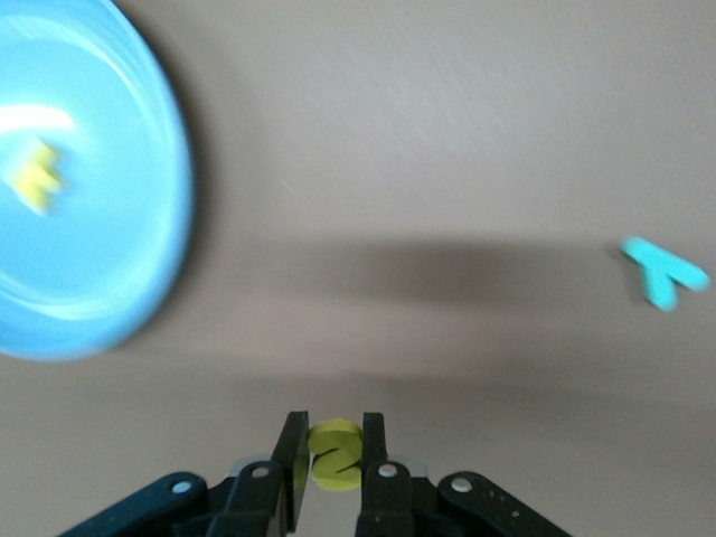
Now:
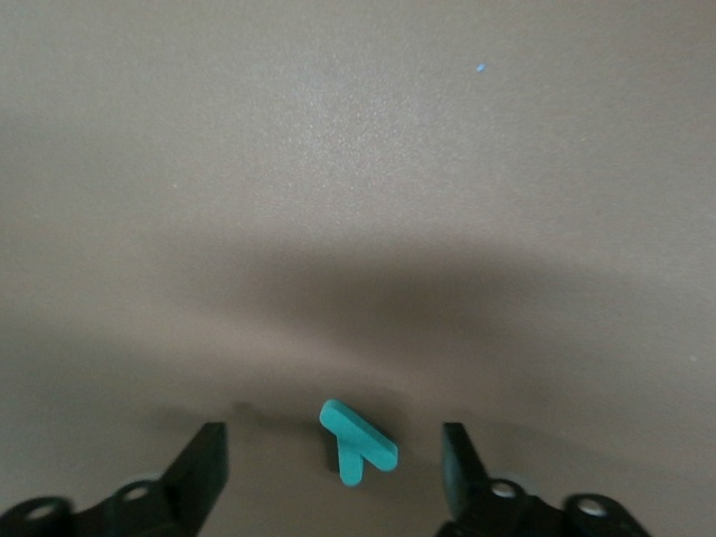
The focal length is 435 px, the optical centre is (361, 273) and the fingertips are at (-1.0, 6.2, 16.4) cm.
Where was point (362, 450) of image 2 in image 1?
[667, 269]
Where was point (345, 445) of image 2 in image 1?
[650, 268]
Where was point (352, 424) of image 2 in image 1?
[653, 249]
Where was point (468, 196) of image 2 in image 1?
out of view
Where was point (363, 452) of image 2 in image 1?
[668, 271]
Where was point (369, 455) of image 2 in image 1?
[676, 274]
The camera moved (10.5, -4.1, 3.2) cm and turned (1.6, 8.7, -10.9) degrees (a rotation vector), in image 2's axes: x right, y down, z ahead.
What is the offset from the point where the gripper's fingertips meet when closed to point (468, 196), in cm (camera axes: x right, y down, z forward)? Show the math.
In image 1: out of view, so can't triangulate
Depth ≈ 15.8 cm
Right of the camera = (x − centre x) × depth / focal length = (468 − 361) × 15.8 / 435 = 3.9 cm
Down from the camera = (y − centre y) × depth / focal length = (196 − 273) × 15.8 / 435 = -2.8 cm
Offset = (right, down, depth) − fingertips = (3.9, -2.8, 15.8) − (-1.0, 6.2, 16.4) = (4.9, -9.0, -0.6) cm
Would the fingertips close on that exact spot? no
